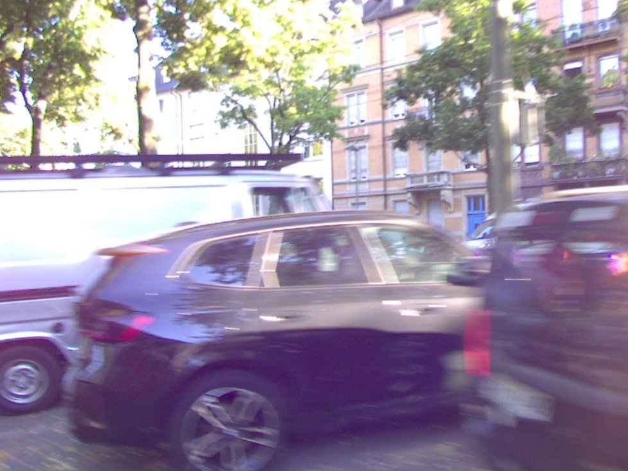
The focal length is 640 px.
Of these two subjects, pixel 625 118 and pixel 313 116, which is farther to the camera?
pixel 625 118

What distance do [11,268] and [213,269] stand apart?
263 centimetres

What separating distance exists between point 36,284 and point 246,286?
9.10 feet

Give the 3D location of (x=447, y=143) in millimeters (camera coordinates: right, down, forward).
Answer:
(4563, -3051, 21545)

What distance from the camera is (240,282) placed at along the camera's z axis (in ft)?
13.1

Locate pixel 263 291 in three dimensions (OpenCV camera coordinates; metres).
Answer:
(-0.30, 0.34, 4.06)

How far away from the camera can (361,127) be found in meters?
43.4

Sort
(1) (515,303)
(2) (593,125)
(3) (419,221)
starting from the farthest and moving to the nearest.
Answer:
(2) (593,125)
(3) (419,221)
(1) (515,303)

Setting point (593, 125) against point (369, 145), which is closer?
point (593, 125)

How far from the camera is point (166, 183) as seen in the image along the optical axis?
633 centimetres

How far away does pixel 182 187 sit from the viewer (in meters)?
6.37

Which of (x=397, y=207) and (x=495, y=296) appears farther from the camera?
(x=397, y=207)

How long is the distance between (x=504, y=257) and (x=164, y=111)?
5843cm

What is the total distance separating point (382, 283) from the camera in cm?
430

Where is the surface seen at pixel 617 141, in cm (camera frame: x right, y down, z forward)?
(1573, -472, 3199)

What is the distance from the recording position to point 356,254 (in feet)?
13.9

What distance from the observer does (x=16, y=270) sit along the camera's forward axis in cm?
593

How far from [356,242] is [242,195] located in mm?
2457

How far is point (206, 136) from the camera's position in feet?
178

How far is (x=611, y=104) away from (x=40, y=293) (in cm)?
3228

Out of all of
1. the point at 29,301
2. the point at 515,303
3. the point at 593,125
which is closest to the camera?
the point at 515,303

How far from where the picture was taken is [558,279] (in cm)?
265

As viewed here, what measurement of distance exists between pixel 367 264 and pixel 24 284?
3.31 m
